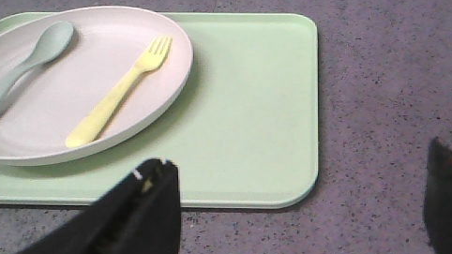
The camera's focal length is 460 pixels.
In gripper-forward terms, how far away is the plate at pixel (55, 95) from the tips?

0.312 m.

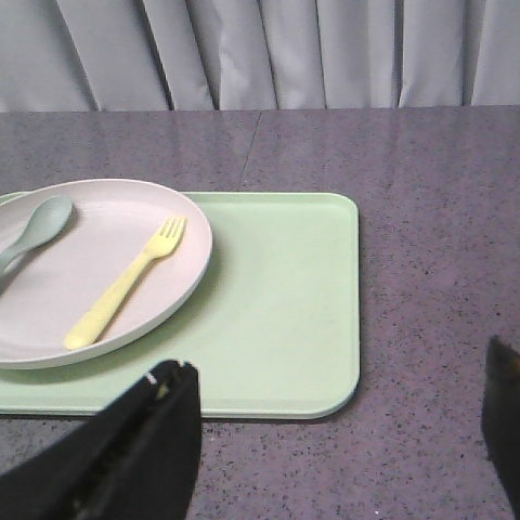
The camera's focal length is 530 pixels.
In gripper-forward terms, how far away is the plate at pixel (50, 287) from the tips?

0.309 m.

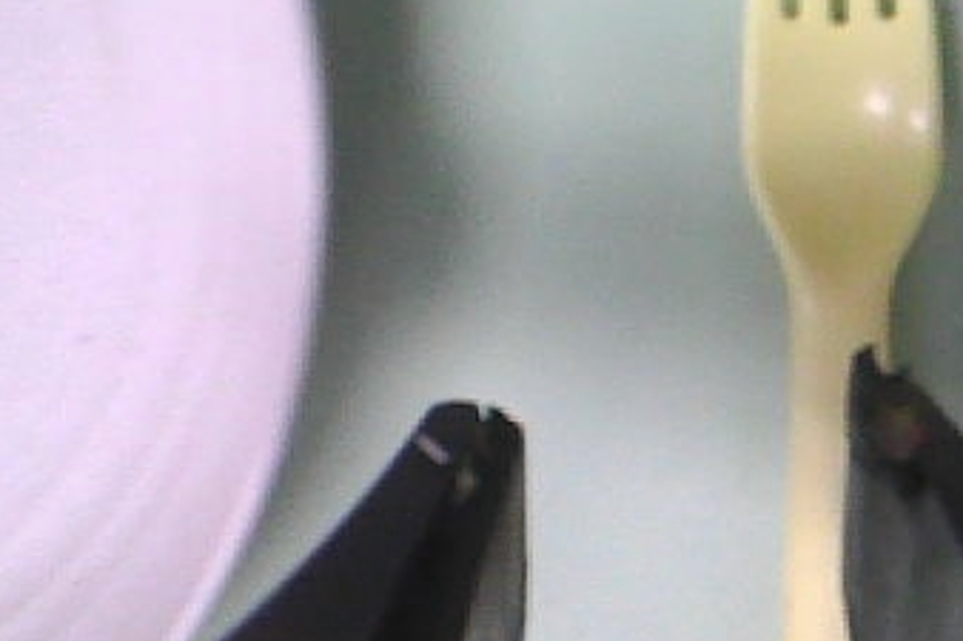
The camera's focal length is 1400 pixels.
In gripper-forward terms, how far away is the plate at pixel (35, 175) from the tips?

0.089 m.

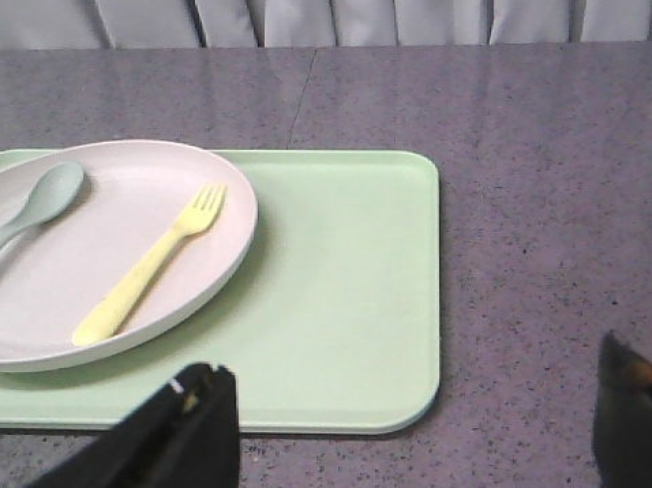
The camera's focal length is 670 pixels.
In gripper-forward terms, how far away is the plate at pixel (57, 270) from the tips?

0.311 m.

